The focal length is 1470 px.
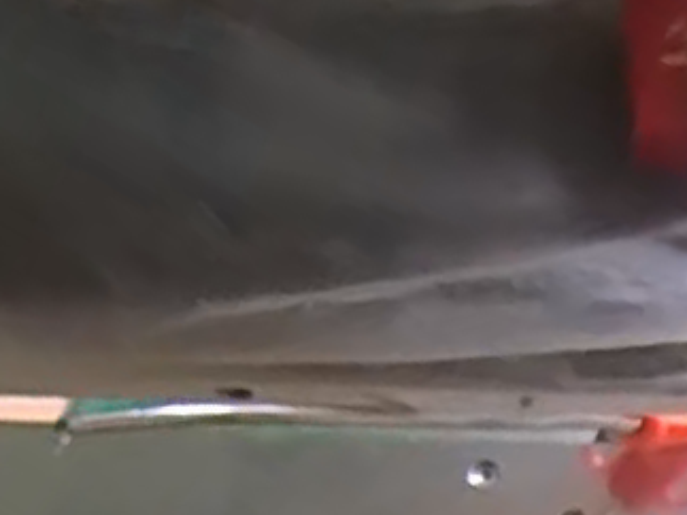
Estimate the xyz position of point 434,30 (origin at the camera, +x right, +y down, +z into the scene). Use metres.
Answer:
(0.030, -0.074, 0.494)

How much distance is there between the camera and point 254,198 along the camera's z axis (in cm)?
45.5

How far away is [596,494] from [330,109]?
0.732ft

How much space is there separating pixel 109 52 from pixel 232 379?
0.369 ft

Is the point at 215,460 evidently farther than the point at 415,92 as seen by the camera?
Yes

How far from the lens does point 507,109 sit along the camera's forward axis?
46.4 cm

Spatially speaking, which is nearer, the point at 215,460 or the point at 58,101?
the point at 58,101

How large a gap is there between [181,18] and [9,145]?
0.259 ft

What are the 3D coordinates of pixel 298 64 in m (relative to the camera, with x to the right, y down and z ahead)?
(-0.014, -0.061, 0.476)

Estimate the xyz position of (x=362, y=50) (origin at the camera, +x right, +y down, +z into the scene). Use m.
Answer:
(0.006, -0.067, 0.485)

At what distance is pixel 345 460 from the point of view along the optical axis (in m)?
0.58

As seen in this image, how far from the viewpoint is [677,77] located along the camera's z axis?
450 millimetres

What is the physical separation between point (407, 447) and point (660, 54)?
198mm

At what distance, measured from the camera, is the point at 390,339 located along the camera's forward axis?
0.42 meters

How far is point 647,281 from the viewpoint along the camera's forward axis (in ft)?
1.34

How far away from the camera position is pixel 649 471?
59.8cm

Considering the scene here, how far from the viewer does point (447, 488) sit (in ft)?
1.89

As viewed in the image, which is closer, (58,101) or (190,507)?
(58,101)

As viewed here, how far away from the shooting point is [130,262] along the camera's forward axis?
0.44 metres

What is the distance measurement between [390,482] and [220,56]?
19.0 cm
